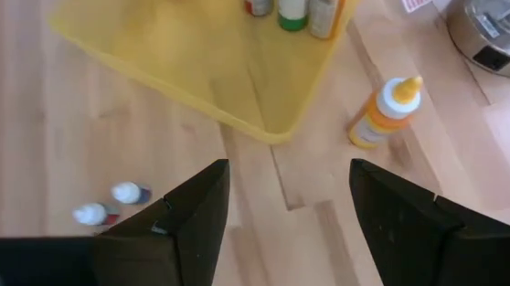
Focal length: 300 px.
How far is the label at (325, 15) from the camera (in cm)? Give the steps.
Real size: about 2.5 cm
Opposite edges: (310, 12), (335, 17)
Size in the image = sqrt((335 - 310)^2 + (17 - 12)^2) = 25 px
Distance from the camera = focal length * real size / size in the image = 300 * 2.5 / 25 = 30.0 cm
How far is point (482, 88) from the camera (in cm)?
31.1
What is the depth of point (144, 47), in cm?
33.6
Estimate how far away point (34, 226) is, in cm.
27.9
